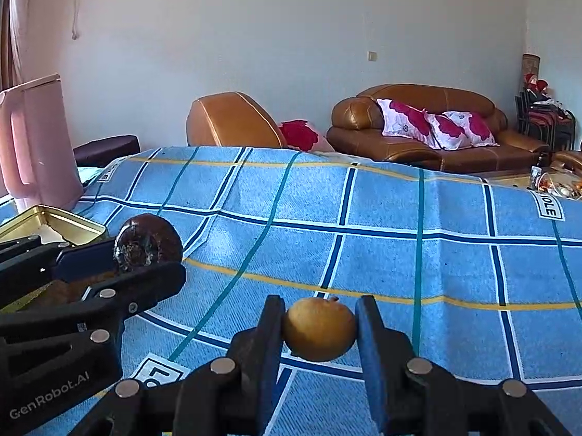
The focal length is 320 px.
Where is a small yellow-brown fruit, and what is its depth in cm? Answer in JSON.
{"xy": [318, 328], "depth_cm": 10.4}
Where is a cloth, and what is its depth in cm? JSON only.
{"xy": [566, 297], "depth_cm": 21.4}
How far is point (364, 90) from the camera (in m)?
2.700
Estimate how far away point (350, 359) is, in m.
0.194
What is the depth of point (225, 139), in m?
1.219
